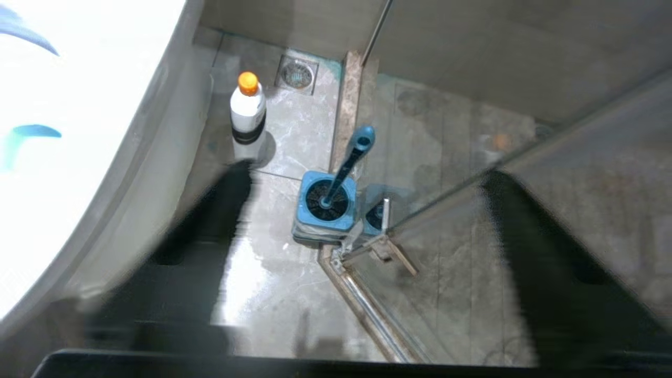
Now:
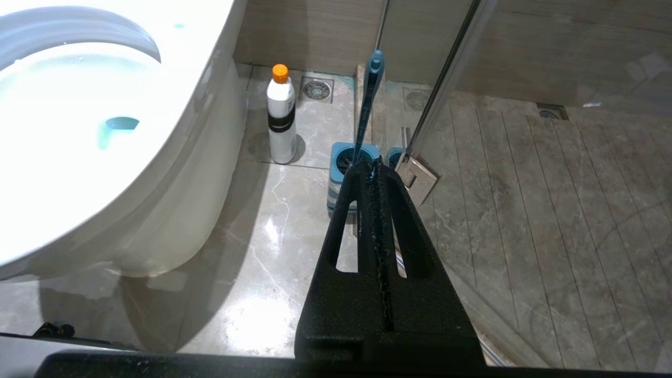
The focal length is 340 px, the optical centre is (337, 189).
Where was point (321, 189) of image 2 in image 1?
[287, 204]
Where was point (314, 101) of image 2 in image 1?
[292, 90]
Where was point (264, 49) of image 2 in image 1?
[238, 17]
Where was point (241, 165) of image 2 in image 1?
[198, 166]
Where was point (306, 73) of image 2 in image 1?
[287, 52]
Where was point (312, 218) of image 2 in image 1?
[273, 239]
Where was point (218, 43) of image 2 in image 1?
[160, 70]
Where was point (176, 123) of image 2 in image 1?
[91, 203]
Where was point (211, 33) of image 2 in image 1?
[151, 55]
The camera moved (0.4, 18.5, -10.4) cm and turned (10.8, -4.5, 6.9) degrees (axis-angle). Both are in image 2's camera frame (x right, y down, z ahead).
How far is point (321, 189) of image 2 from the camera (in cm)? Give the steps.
Match in image 1: (287, 204)
Lens distortion: small
Without the rotation = (287, 204) rotated by (-10.8, 4.5, -6.9) degrees = (319, 273)
Shift in y = 273 − 189 = 84 px
Pixels from centre = 273 − 189 = 84 px
Depth = (focal length × move down − pixels from centre × move ahead) / shift = (340 × 18.5 − 84 × (-10.4)) / 84 = (6290 − (-873.6)) / 84 = 7163.6 / 84 = 85.3 cm
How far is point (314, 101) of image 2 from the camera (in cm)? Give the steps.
Match in image 1: (292, 90)
Lens distortion: small
Without the rotation = (292, 90) rotated by (-10.8, 4.5, -6.9) degrees = (313, 161)
Shift in y = 161 − 101 = 60 px
Pixels from centre = 161 − 189 = -28 px
Depth = (focal length × move down − pixels from centre × move ahead) / shift = (340 × 18.5 − (-28) × (-10.4)) / 60 = (6290 − 291.2) / 60 = 5998.8 / 60 = 100.0 cm
